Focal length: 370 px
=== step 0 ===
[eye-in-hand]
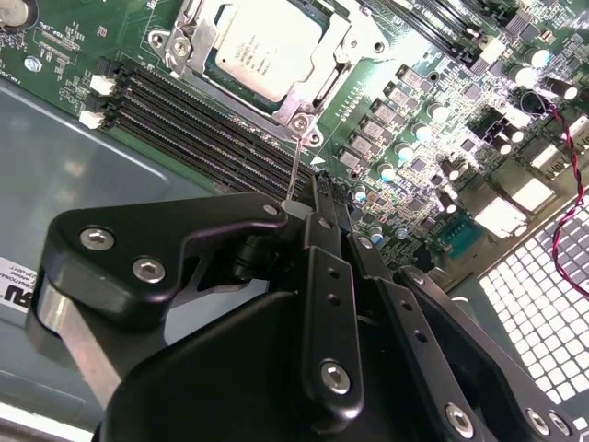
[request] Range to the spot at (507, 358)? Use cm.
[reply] About 9.8 cm.
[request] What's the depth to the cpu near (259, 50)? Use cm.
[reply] About 17.3 cm.
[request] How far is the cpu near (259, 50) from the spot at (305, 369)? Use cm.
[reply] About 15.4 cm.
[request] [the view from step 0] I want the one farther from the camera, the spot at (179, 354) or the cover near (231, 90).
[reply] The cover near (231, 90).
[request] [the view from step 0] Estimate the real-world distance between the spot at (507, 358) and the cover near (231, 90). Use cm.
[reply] About 16.6 cm.
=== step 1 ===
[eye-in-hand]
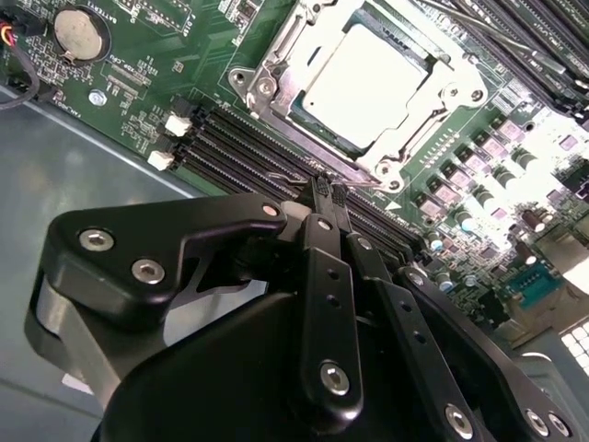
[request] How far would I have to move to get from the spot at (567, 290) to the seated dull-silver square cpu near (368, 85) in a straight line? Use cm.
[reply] About 16.1 cm.
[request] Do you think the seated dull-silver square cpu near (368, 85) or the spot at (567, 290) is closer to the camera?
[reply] The seated dull-silver square cpu near (368, 85).
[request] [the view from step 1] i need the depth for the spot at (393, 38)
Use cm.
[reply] About 15.3 cm.
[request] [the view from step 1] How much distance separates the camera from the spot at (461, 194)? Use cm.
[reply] About 19.3 cm.
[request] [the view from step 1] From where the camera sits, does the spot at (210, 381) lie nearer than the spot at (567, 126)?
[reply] Yes.
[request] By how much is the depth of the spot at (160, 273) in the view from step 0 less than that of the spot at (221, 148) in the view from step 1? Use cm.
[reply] 11.0 cm.
